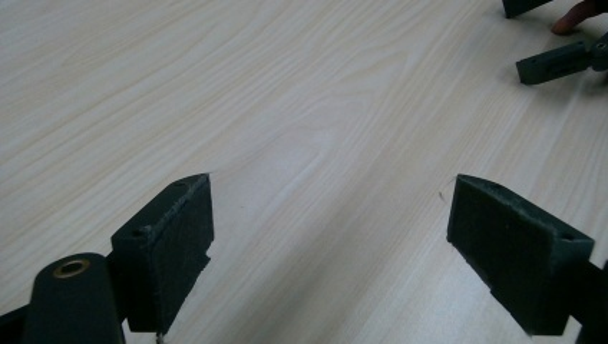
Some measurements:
Tell me the distance between the camera and the spot at pixel (132, 63). Round it.
Answer:
23 centimetres
Estimate how far from the lens the spot at pixel (70, 202) is. Round it.
Answer:
18 centimetres
i need the depth for the spot at pixel (162, 287)
Round it.
Answer:
7 centimetres
Relative to the camera, is the spot at pixel (300, 26) farther off than the spot at pixel (551, 323)? True or false?
Answer:
True
